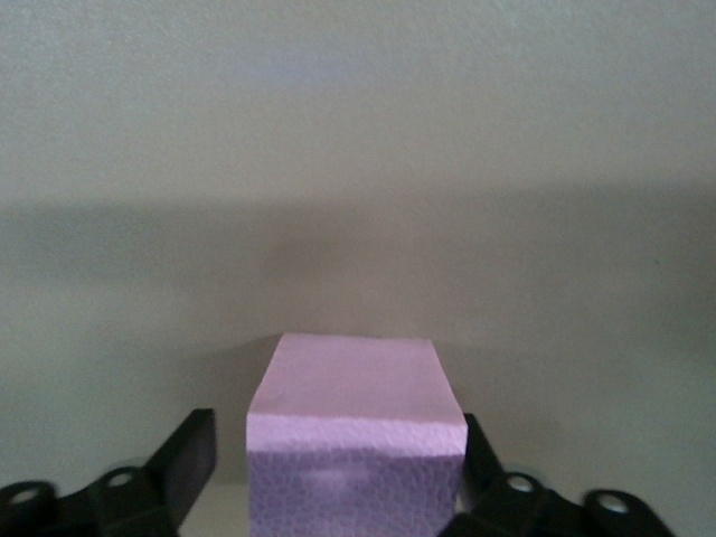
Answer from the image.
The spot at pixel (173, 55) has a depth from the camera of 13.7 cm.
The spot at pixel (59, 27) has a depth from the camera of 13.4 cm.
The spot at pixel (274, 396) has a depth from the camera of 12.1 cm.
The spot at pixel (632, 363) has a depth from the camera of 17.7 cm.
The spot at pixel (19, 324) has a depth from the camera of 17.1 cm.
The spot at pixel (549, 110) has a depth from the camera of 14.2 cm.
